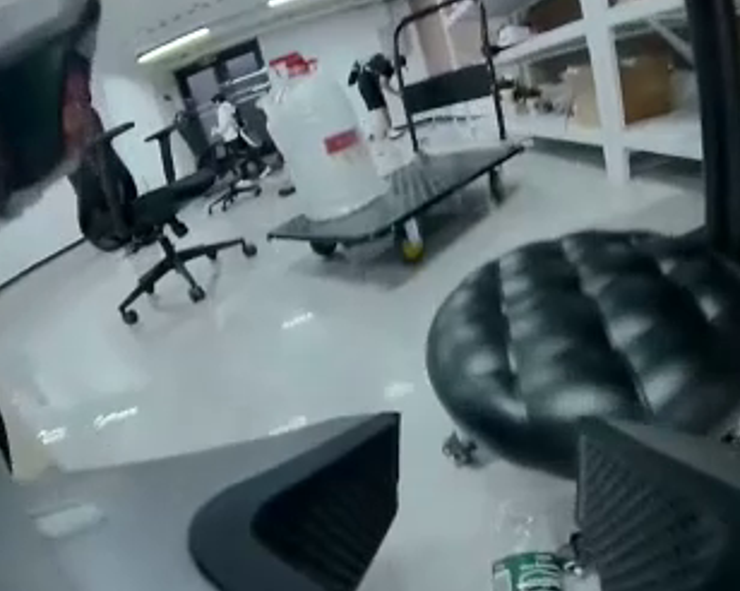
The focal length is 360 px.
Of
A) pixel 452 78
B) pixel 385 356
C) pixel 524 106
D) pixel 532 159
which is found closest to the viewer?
pixel 385 356

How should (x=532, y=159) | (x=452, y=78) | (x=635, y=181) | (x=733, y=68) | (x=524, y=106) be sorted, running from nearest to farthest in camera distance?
(x=733, y=68)
(x=635, y=181)
(x=452, y=78)
(x=532, y=159)
(x=524, y=106)

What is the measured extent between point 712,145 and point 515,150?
943 millimetres

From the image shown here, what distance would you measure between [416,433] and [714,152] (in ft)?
2.148

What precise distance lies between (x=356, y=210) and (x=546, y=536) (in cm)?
101.0

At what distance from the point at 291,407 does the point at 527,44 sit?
167.7 centimetres

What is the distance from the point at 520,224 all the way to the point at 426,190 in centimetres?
31.5

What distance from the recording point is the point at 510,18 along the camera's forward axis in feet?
7.495

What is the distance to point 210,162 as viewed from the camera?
385.2cm

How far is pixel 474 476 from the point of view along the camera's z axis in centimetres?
45.5

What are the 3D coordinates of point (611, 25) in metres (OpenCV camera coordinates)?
(0.691, -0.842, 0.761)

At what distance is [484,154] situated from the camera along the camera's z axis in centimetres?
131.3

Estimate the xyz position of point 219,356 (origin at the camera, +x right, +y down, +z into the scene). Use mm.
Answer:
(-424, 173, 1061)

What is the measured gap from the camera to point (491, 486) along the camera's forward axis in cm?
43.2

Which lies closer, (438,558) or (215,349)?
(438,558)

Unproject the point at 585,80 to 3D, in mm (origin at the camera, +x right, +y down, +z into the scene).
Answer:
(782, -832, 1071)

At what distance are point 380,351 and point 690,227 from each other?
813 millimetres

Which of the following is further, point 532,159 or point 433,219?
point 532,159

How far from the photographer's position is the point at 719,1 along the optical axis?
235 millimetres

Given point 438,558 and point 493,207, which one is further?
point 493,207

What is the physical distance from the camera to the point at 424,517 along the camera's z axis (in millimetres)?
441

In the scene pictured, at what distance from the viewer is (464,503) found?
431 millimetres

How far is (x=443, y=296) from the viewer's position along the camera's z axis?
0.875 m
